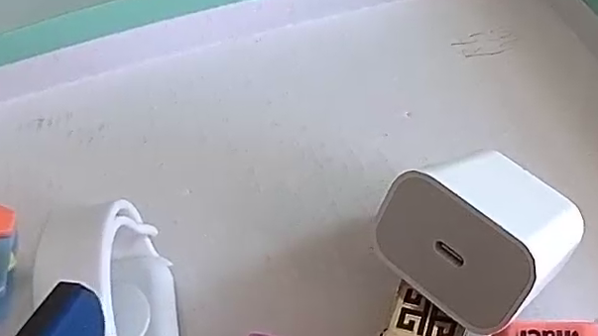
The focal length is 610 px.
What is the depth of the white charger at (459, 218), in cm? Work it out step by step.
Physical size ≈ 4.2 cm
Opposite edges: (403, 174), (544, 285)
Apparent size = √((544 − 403)² + (285 − 174)²) = 179 px
Distance from the camera = focal length × physical size ÷ apparent size = 610 × 4.2 ÷ 179 = 14.3 cm
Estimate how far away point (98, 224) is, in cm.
13.2
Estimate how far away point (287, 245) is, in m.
0.179
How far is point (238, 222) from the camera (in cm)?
18.4
